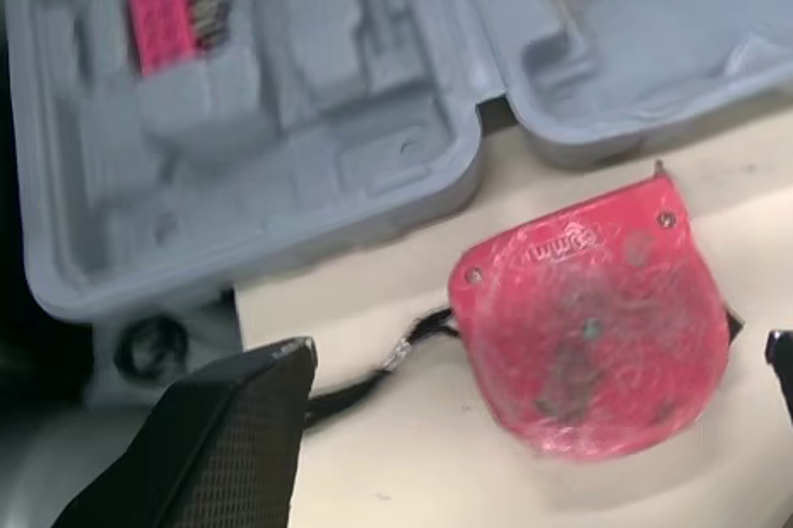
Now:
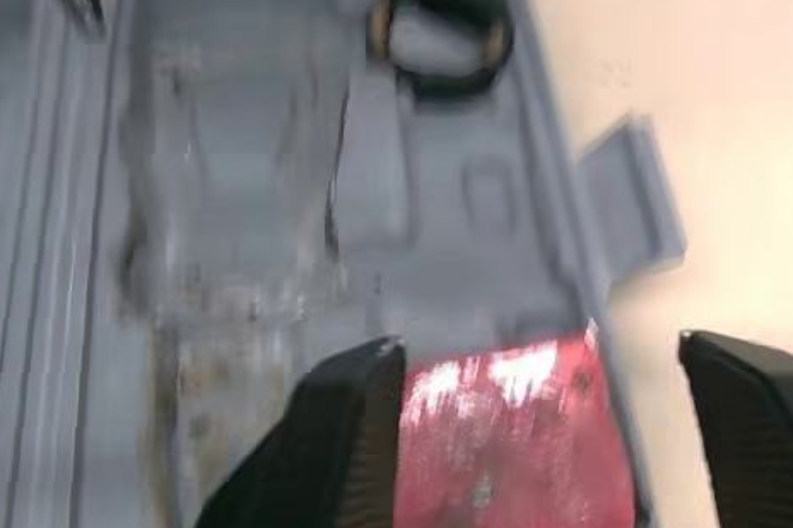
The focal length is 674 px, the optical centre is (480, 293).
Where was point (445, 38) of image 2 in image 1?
out of view
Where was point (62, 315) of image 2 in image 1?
out of view
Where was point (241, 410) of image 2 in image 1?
out of view
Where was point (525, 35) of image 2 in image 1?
out of view
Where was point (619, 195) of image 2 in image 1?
out of view
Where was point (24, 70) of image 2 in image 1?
out of view
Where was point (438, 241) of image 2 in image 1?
out of view
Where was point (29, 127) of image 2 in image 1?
out of view
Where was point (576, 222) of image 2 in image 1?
out of view
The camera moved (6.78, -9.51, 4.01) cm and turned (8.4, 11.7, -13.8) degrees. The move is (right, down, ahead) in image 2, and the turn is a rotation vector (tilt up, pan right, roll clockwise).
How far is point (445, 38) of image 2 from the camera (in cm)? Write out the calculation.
Same point in image 1: out of view, so can't triangulate
Estimated depth ~ 22.5 cm
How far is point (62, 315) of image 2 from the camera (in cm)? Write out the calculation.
Same point in image 1: out of view, so can't triangulate
Estimated depth ~ 16.3 cm
